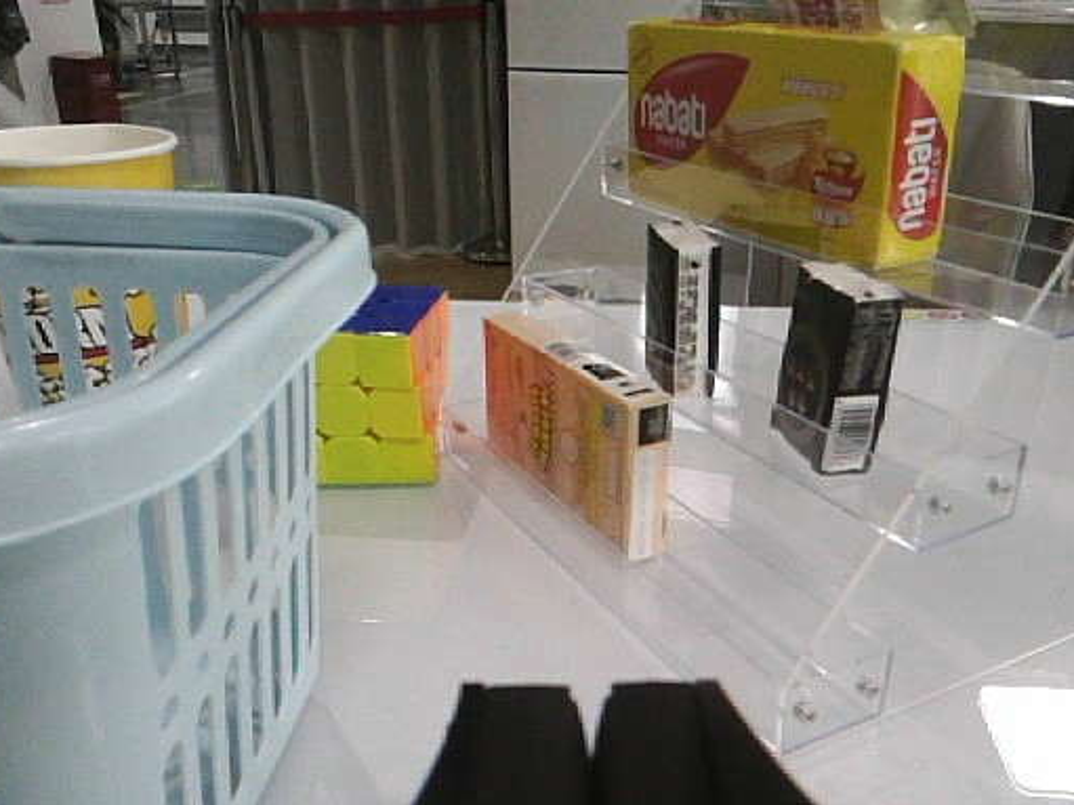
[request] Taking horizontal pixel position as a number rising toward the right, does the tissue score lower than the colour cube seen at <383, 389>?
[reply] no
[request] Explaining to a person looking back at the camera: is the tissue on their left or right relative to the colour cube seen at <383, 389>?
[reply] left
